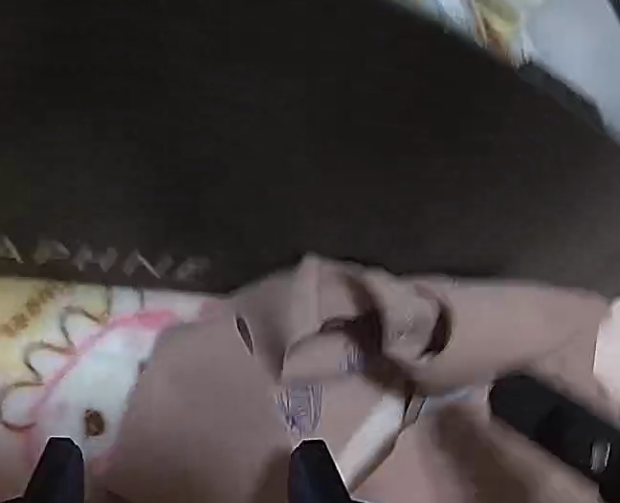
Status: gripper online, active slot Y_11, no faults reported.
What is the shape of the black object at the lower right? It is long and narrow, like a bar with a rounded end.
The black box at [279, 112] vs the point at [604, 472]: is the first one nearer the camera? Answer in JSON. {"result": true}
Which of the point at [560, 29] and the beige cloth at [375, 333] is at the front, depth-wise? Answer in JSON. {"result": "beige cloth at [375, 333]"}
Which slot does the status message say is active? The active slot is Y_11.
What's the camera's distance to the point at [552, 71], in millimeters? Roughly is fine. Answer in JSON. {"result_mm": 291}
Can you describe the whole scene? A large dark surface with faint lettering fills the upper part of the view. Below it lies a crumpled pinkish-beige material, with a colorful cartoon-like print showing at the left. Two dark gripper tips stick up from the bottom edge, and a black bar-shaped object is at the lower right.
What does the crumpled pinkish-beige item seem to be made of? It seems to be made of soft fabric.
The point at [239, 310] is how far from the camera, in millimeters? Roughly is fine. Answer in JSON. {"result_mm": 160}
